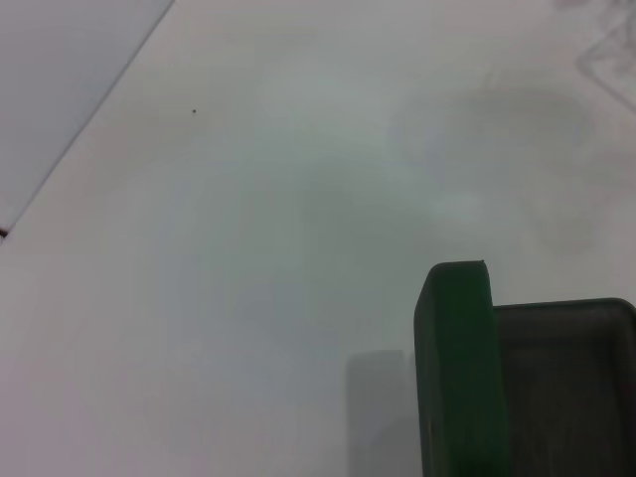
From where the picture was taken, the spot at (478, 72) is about 33.1 cm away.
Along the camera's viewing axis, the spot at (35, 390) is 32.3 cm out.
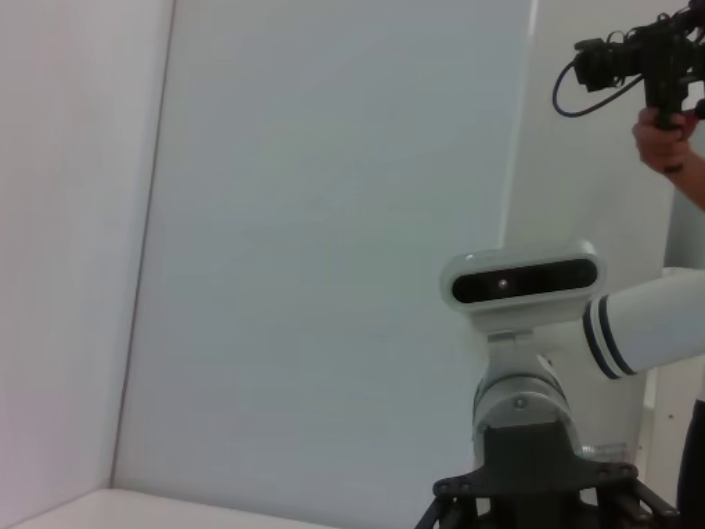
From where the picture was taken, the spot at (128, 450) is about 93.0 cm away.
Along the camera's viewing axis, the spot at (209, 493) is 91.9 cm out.
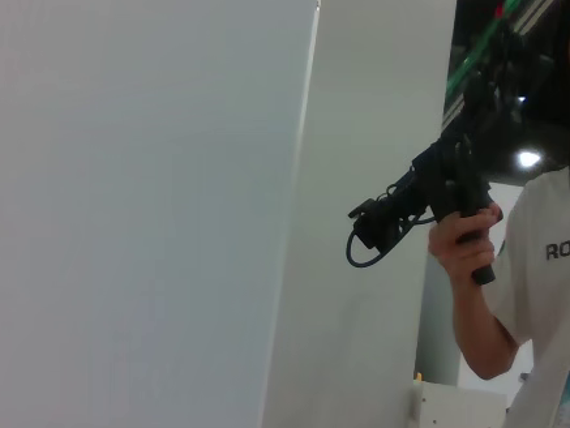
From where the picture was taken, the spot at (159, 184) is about 80.4 cm away.
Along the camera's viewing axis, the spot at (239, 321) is 79.4 cm out.
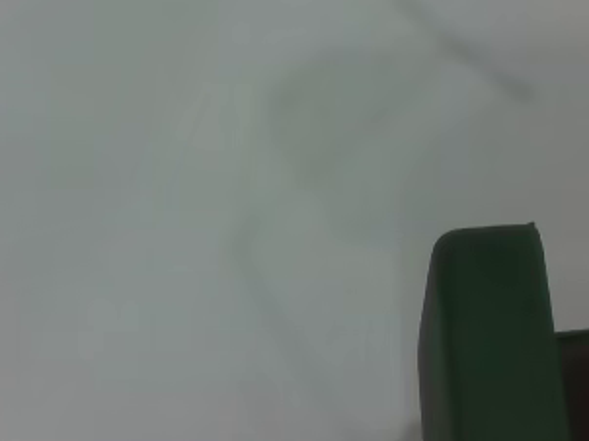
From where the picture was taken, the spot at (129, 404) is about 33.0 cm away.
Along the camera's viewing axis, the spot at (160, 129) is 36.3 cm out.
